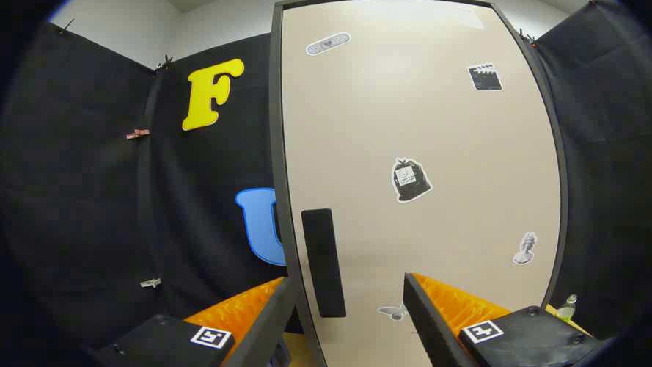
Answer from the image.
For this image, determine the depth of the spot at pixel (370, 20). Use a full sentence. From the viewpoint of this photo, the spot at pixel (370, 20) is 26.1 centimetres away.
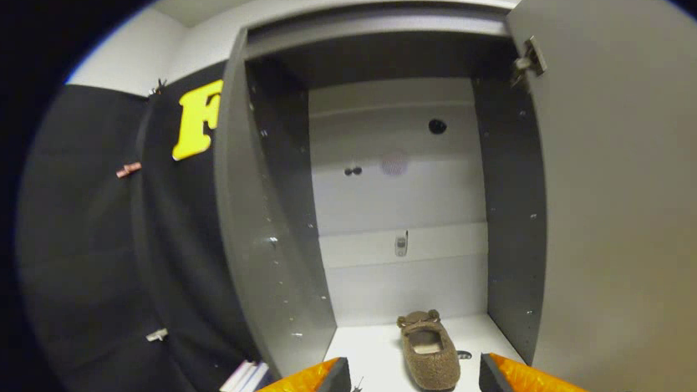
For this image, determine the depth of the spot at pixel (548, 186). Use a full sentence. From the viewpoint of this photo, the spot at pixel (548, 186) is 23.2 centimetres away.
